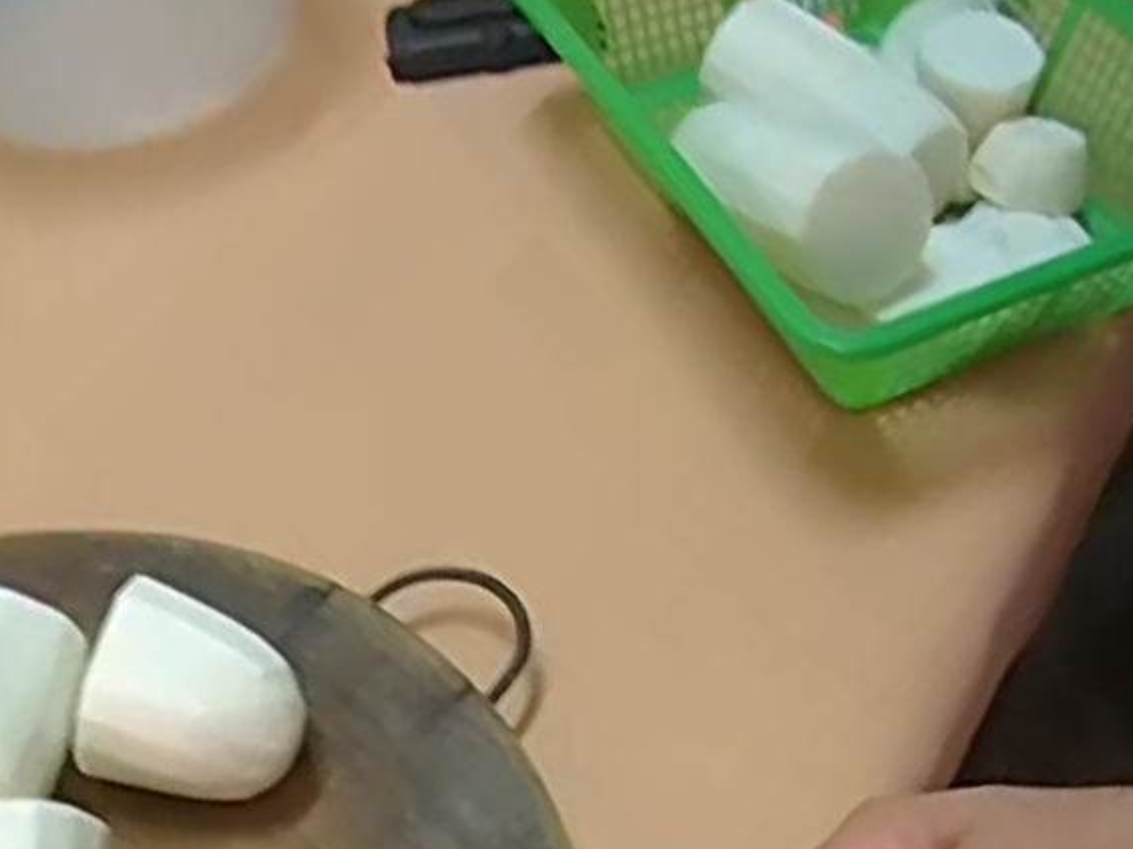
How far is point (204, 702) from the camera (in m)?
0.369
